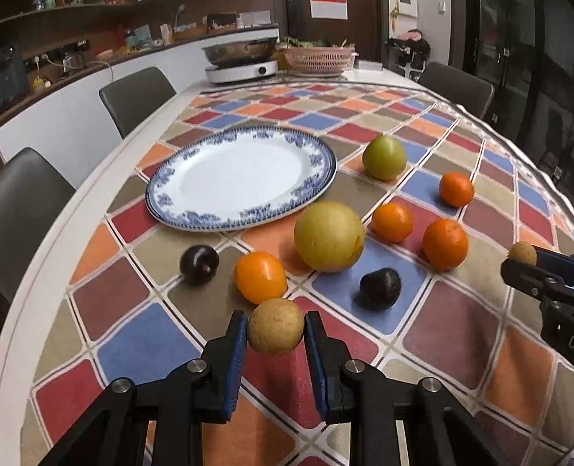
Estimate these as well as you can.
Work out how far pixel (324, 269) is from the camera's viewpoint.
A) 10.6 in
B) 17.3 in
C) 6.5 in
C) 6.5 in
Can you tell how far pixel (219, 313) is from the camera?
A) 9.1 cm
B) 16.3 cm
B) 16.3 cm
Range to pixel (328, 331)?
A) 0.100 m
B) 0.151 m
B) 0.151 m
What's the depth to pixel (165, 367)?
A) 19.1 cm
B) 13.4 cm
B) 13.4 cm
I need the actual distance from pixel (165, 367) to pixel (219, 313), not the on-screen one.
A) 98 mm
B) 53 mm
B) 53 mm
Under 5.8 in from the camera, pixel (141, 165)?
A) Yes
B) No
B) No
